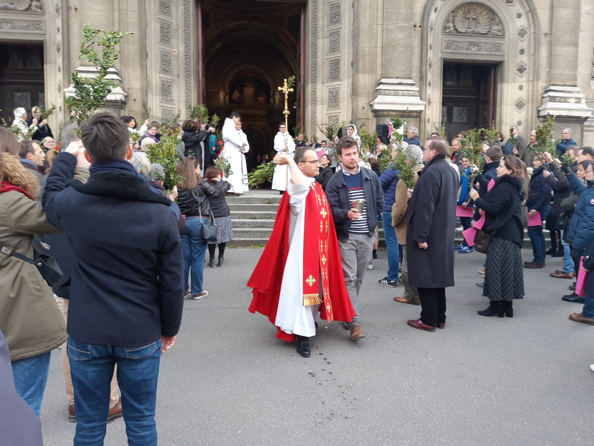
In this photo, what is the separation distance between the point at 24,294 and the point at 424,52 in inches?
547

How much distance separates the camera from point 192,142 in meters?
11.3

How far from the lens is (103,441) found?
8.17 ft

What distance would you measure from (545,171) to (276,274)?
553 centimetres

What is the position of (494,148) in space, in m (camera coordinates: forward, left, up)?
(7.27, -2.98, 1.12)

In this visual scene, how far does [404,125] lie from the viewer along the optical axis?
510 inches

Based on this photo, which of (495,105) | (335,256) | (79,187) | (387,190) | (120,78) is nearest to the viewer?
(79,187)

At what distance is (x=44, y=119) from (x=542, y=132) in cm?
1100

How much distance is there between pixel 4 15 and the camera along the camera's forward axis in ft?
43.8

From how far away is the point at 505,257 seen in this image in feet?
19.1

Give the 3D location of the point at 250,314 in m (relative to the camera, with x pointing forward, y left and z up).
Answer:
(5.93, 0.58, -1.13)

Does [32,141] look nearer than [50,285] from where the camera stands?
No

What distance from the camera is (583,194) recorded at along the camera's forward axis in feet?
19.5

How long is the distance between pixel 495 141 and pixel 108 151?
10747 mm

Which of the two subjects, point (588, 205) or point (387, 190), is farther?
point (387, 190)

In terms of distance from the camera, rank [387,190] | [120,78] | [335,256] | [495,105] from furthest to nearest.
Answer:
[495,105] > [120,78] > [387,190] > [335,256]

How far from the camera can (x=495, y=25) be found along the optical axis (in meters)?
15.0

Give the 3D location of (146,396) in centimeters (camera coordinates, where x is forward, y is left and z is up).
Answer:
(243, 76, -87)

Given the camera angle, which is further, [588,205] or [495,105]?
[495,105]

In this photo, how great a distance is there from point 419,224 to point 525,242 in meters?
6.90

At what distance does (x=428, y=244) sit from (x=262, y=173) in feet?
6.62

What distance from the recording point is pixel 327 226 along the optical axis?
481cm

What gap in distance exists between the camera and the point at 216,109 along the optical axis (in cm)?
2623
